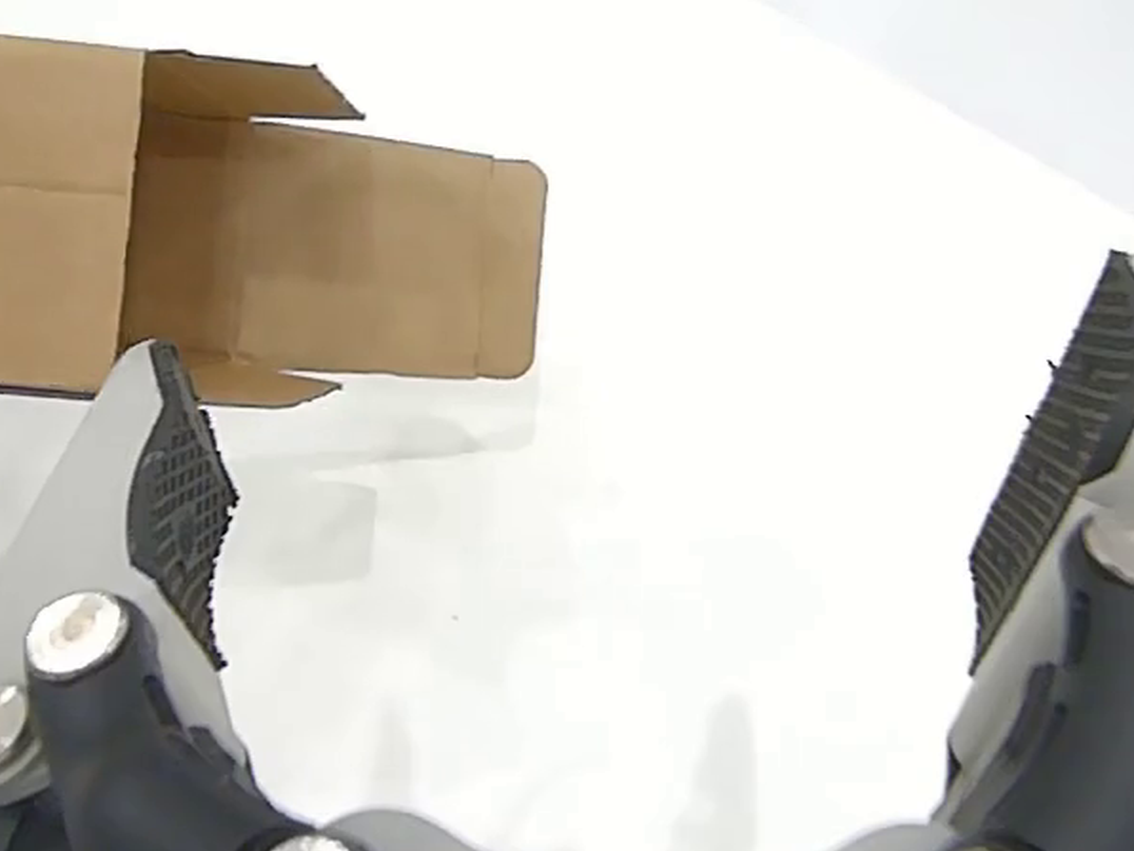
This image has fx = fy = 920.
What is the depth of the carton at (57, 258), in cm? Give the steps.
Actual size: about 8.4 cm
Edge pixels: (46, 392), (75, 41)
Size in pixels = sqrt((75 - 46)^2 + (392 - 41)^2) = 352 px
Depth = focal length * actual size / size in pixels = 920 * 8.4 / 352 = 22.0 cm
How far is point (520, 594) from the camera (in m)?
0.343
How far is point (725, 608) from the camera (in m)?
0.343
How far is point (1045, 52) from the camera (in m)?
1.514
